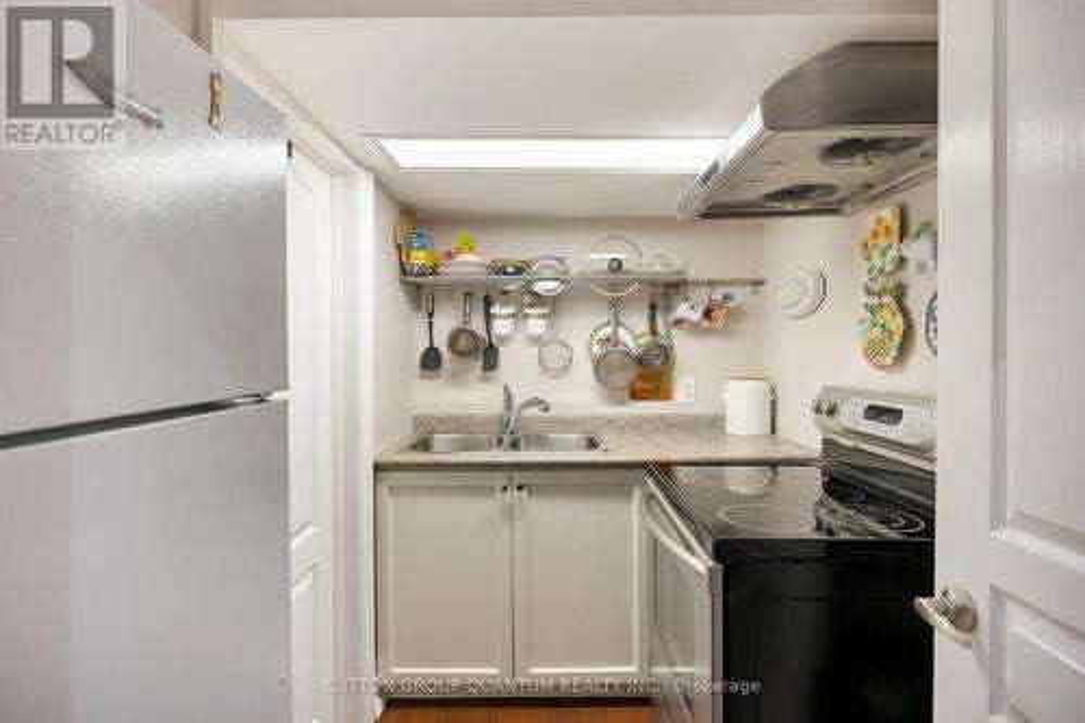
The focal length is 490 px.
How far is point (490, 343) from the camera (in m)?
2.37
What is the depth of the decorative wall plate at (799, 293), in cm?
196.8
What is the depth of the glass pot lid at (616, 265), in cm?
228.3
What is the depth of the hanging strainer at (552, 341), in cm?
240.0
